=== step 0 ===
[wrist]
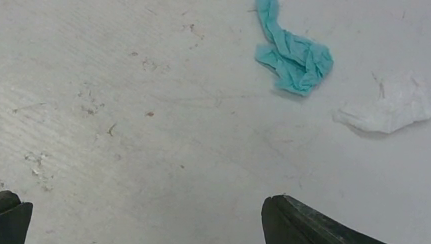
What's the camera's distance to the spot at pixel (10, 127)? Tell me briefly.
The spot at pixel (10, 127) sits 10.8 in from the camera.
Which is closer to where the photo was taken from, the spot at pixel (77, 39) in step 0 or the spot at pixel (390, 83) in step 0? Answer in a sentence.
In the depth comparison of the spot at pixel (77, 39) in step 0 and the spot at pixel (390, 83) in step 0, the closer one is the spot at pixel (77, 39) in step 0.
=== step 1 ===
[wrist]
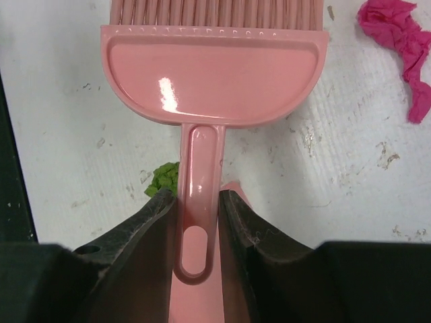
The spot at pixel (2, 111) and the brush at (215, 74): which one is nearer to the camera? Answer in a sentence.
Comparing how far the spot at pixel (2, 111) and the brush at (215, 74) are from the camera, the nearer is the brush at (215, 74).
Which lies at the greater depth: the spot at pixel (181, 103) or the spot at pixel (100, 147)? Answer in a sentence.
Of the spot at pixel (181, 103) and the spot at pixel (100, 147), the one with the larger depth is the spot at pixel (100, 147).
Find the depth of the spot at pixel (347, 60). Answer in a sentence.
The distance from the camera to the spot at pixel (347, 60) is 9.4 in.
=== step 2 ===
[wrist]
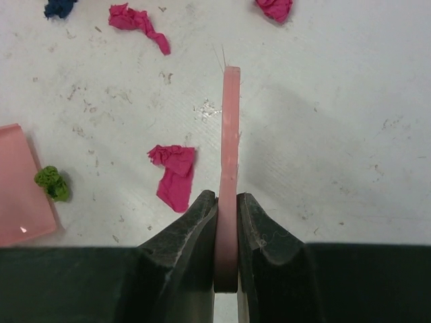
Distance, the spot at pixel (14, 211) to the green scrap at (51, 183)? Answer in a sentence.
The real-world distance between the spot at pixel (14, 211) and the green scrap at (51, 183) is approximately 3.0 in.
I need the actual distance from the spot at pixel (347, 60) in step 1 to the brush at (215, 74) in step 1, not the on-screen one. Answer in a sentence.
Going straight from the spot at pixel (347, 60) in step 1 to the brush at (215, 74) in step 1 covers 5.8 in.
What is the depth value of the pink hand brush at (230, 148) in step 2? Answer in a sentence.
The distance between the lens and the pink hand brush at (230, 148) in step 2 is 6.1 in.
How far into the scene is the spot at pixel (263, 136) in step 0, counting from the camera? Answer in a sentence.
The camera's distance to the spot at pixel (263, 136) in step 0 comes out to 12.6 in.
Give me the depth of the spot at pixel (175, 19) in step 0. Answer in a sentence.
The spot at pixel (175, 19) in step 0 lies at roughly 12.8 in from the camera.
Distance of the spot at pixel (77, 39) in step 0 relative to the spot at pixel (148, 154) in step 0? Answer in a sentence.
The real-world distance between the spot at pixel (148, 154) in step 0 and the spot at pixel (77, 39) in step 0 is approximately 3.8 in.
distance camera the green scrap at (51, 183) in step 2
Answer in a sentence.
The depth of the green scrap at (51, 183) in step 2 is 14.3 in.
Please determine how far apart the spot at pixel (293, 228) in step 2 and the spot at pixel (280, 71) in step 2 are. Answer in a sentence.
The spot at pixel (280, 71) in step 2 lies at a distance from the spot at pixel (293, 228) in step 2 of about 7.3 in.
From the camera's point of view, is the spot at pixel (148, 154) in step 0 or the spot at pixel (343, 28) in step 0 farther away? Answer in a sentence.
Of the spot at pixel (343, 28) in step 0 and the spot at pixel (148, 154) in step 0, the one with the larger depth is the spot at pixel (343, 28) in step 0.
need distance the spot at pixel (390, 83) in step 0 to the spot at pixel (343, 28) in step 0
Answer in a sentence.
The distance from the spot at pixel (390, 83) in step 0 to the spot at pixel (343, 28) in step 0 is 2.2 in.
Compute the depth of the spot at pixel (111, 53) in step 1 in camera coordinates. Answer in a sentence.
The estimated depth of the spot at pixel (111, 53) in step 1 from the camera is 5.7 in.
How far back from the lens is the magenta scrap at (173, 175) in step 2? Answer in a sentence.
The camera sees the magenta scrap at (173, 175) in step 2 at a depth of 13.9 in.
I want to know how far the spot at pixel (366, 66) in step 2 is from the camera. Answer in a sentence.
The estimated depth of the spot at pixel (366, 66) in step 2 from the camera is 13.0 in.
